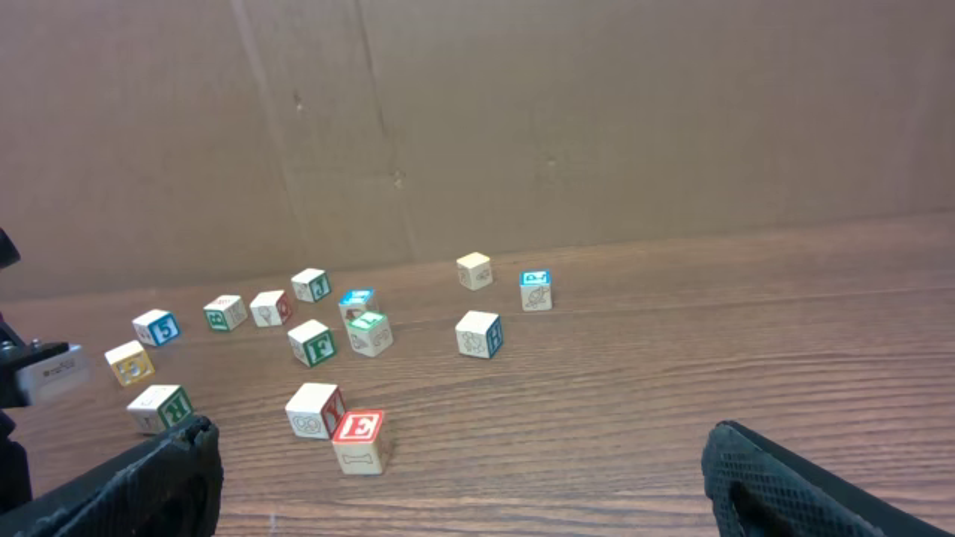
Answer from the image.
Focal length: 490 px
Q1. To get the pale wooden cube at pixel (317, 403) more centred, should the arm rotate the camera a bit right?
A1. no

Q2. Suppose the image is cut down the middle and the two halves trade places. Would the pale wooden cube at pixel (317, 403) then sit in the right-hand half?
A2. yes

